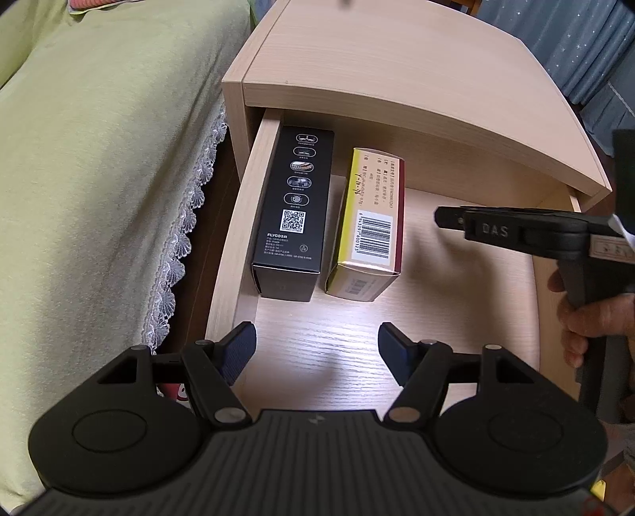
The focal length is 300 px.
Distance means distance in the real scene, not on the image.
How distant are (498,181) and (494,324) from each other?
0.448 ft

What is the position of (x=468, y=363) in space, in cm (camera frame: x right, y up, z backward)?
(5.1, -3.4, -8.7)

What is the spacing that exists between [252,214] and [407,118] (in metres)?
0.124

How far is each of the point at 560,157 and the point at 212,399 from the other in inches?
11.25

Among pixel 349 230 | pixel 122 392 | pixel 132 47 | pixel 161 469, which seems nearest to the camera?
pixel 161 469

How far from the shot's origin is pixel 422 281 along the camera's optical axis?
0.253 metres

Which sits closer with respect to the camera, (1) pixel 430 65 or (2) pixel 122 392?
(2) pixel 122 392

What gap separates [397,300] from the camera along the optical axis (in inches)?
9.67

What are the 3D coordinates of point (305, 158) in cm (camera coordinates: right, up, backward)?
(-0.9, 7.2, -19.3)

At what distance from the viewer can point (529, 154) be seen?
17.9 centimetres

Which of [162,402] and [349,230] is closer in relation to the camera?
[162,402]

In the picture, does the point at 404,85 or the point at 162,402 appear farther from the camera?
the point at 404,85

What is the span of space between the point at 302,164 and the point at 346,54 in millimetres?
109

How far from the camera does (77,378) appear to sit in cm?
21.2

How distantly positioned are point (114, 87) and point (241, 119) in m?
0.209

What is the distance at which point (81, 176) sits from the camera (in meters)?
0.224

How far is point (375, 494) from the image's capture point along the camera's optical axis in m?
0.039

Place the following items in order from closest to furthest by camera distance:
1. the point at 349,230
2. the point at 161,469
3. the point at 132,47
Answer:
the point at 161,469 → the point at 349,230 → the point at 132,47

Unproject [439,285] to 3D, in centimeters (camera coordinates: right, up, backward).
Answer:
(10.9, -2.0, -25.2)

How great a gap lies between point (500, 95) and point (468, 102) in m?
0.054

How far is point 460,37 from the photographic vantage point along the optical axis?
0.236 meters

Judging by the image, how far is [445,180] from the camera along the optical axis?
0.830 feet

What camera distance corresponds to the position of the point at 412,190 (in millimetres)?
278
